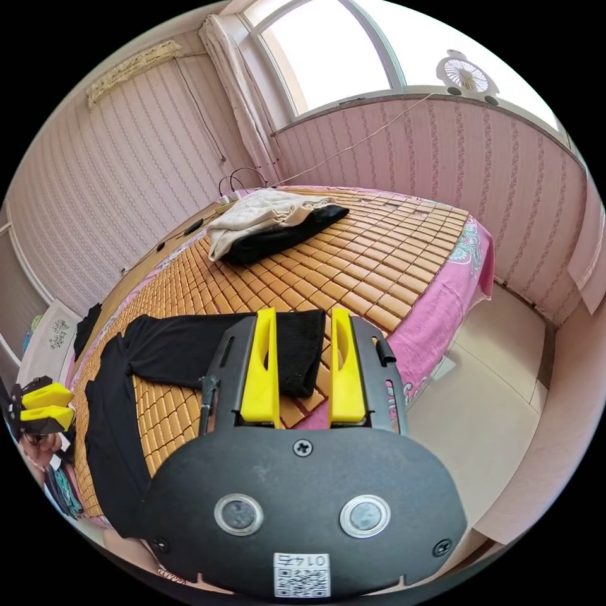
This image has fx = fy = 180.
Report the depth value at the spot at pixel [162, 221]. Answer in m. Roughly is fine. 1.13 m.
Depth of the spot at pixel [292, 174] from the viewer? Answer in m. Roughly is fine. 1.32 m.
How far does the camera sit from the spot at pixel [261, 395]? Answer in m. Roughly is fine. 0.06 m.
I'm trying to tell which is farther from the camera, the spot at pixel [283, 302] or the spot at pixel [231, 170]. The spot at pixel [231, 170].
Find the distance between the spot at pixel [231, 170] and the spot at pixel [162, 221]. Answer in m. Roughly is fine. 0.80 m.
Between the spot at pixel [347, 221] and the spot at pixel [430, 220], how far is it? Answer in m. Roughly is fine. 0.18 m.
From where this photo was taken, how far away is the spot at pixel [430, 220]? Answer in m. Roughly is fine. 0.28 m.
